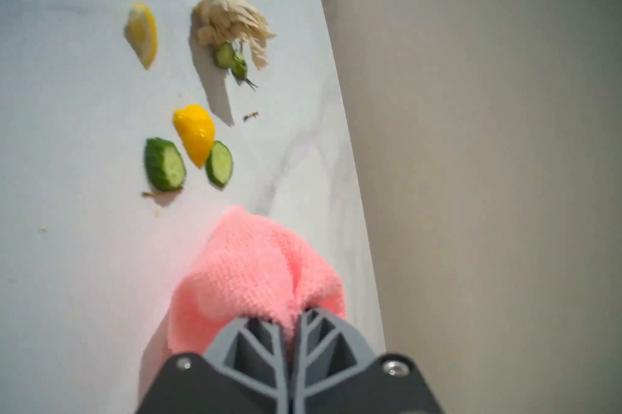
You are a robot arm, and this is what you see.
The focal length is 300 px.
<question>the cucumber slice at 166,169, width</question>
<answer>Something like 0.8 inches.</answer>
<question>Could you tell me how long the cucumber slice at 166,169 is in the real world?</question>
<answer>Looks like 1.1 inches.</answer>
<question>Of the salmon-pink cloth at 256,269 and the cucumber slice at 166,169, which one is farther from the camera?</question>
<answer>It's the cucumber slice.</answer>
